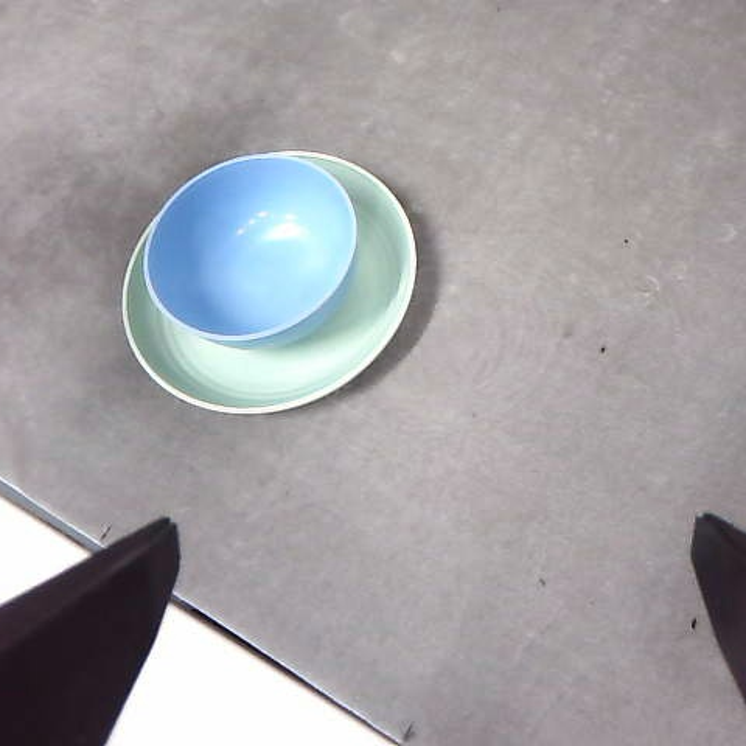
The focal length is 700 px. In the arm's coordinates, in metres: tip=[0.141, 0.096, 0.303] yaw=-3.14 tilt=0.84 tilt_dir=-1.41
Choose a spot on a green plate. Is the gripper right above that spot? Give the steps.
Green plate: pixel (216, 376)
Where the gripper would land: (526, 660)
Error right in the image ≈ -0.196 m
Error up in the image ≈ 0.173 m
Image right, in the arm's axes = (cos(yaw), sin(yaw)) = (cos(-3.14), sin(-3.14)) = (-1.000, -0.002)
Image up, in the arm's axes = (-sin(yaw), cos(yaw)) = (0.002, -1.000)
Move = error right * image right + error up * image up = -0.196 * (-1.000, -0.002) + 0.173 * (0.002, -1.000) = (0.196, -0.173) m
Goal = tip + move = (0.141, 0.096) + (0.196, -0.173) = (0.337, -0.077) m
Distance to move = sqrt(0.196^2 + (-0.173)^2) = 0.261 m
Lined up (within 0.02 m)? 0.261 >= 0.02, so no
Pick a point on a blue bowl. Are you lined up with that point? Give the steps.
Blue bowl: pixel (247, 257)
Where the gripper would land: (526, 660)
Error right in the image ≈ -0.179 m
Error up in the image ≈ 0.258 m
Image right, in the arm's axes = (cos(yaw), sin(yaw)) = (cos(-3.14), sin(-3.14)) = (-1.000, -0.002)
Image up, in the arm's axes = (-sin(yaw), cos(yaw)) = (0.002, -1.000)
Move = error right * image right + error up * image up = -0.179 * (-1.000, -0.002) + 0.258 * (0.002, -1.000) = (0.180, -0.258) m
Goal = tip + move = (0.141, 0.096) + (0.180, -0.258) = (0.321, -0.162) m
Distance to move = sqrt(0.180^2 + (-0.258)^2) = 0.315 m
Lined up (within 0.02 m)? 0.315 >= 0.02, so no
